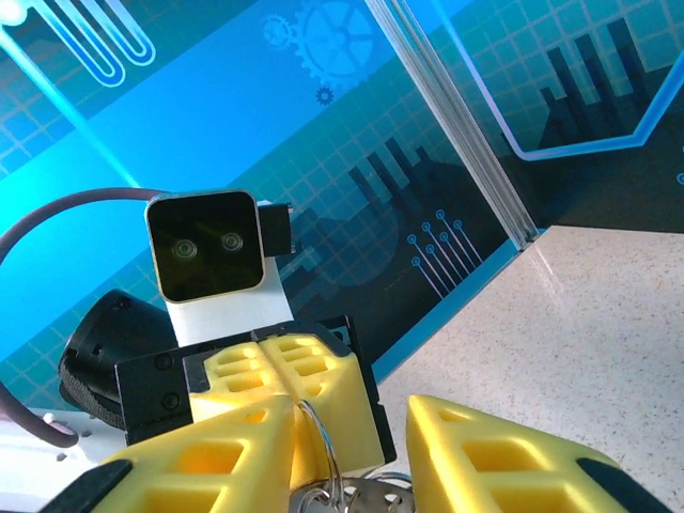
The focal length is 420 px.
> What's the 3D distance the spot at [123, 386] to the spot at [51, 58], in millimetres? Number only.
629
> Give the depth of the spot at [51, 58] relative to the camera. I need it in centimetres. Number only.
57.7
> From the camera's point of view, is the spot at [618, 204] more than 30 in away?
No
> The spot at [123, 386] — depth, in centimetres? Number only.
15.0
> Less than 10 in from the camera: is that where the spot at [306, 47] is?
No
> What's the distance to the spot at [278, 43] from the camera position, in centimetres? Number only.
66.9
